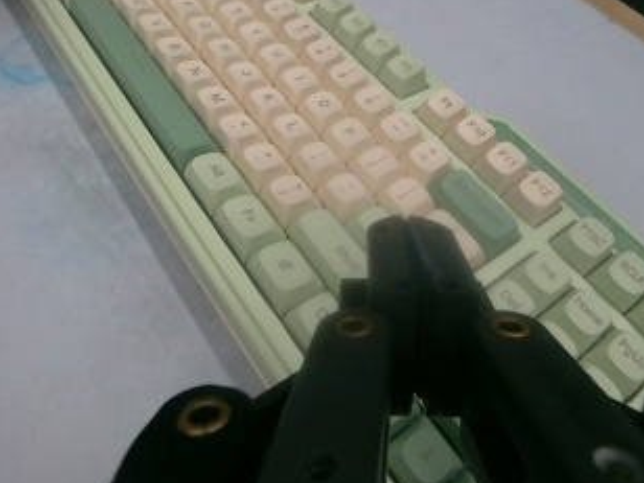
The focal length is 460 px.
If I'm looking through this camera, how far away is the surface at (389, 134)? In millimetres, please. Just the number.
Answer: 187
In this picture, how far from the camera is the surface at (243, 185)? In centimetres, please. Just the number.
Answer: 17.2
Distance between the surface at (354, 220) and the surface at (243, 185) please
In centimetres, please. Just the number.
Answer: 4.3
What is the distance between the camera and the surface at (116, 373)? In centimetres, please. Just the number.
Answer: 15.5
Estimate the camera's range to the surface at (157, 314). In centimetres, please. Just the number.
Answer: 16.8
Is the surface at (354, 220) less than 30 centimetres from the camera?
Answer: yes
